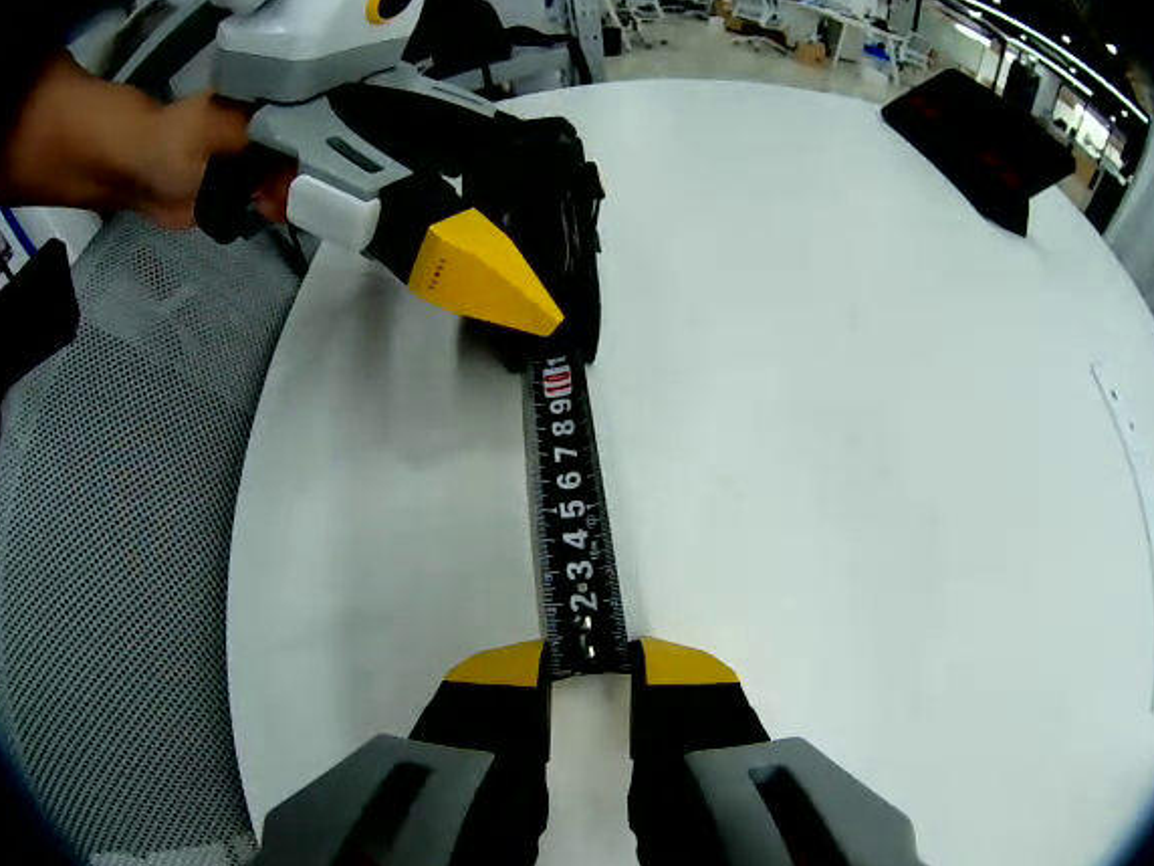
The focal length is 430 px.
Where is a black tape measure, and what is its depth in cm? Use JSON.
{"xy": [584, 626], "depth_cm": 10.7}
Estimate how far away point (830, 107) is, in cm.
30.7
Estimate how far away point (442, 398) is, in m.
0.178
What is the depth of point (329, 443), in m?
0.175
